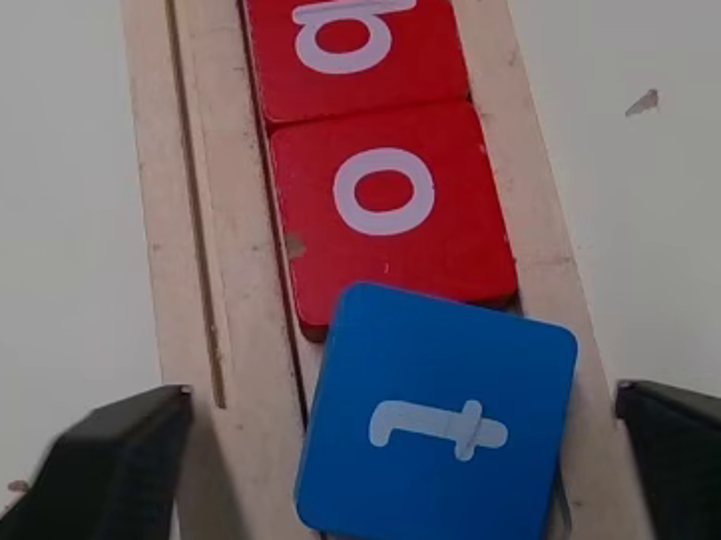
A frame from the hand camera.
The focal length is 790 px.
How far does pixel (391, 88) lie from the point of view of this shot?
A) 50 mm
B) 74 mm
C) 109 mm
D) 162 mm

C

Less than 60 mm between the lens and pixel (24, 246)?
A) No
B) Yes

A

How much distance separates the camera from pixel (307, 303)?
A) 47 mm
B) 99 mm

B

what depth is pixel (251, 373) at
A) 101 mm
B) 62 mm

A

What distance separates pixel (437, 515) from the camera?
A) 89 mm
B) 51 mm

A

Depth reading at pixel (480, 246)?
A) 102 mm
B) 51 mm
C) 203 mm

A

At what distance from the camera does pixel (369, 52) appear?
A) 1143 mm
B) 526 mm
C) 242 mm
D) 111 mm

D

